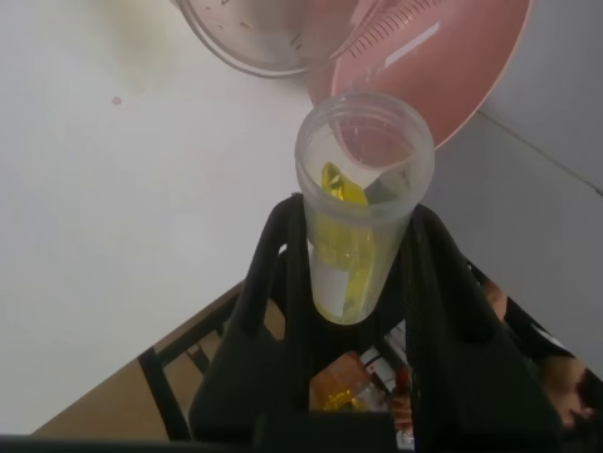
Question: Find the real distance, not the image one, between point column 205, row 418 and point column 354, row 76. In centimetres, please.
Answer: 25.8 cm

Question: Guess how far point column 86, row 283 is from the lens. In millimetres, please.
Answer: 294 mm

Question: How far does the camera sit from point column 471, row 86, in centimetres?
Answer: 28.0 cm

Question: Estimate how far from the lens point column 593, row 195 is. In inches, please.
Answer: 14.3 in

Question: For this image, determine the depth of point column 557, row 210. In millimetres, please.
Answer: 402 mm

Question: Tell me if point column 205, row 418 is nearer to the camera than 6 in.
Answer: Yes

